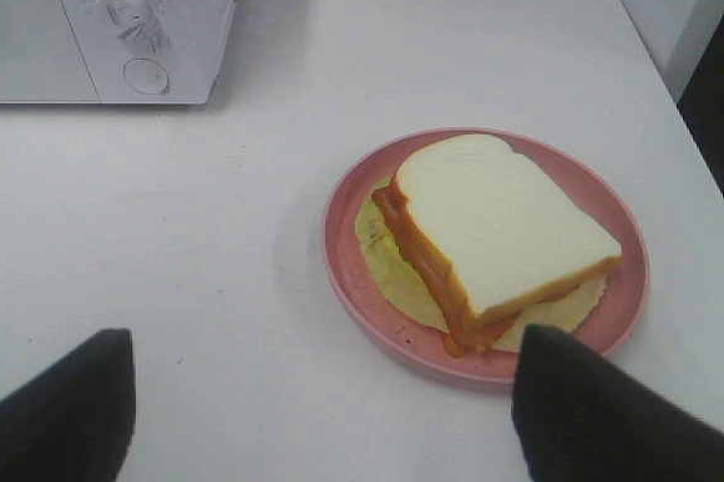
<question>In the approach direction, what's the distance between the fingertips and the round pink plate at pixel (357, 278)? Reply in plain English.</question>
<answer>269 millimeters.</answer>
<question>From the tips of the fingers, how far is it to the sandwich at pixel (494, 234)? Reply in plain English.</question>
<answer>The gap is 285 millimeters.</answer>
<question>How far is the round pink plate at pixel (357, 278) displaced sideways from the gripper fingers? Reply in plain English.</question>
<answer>27 millimeters to the right, roughly.</answer>
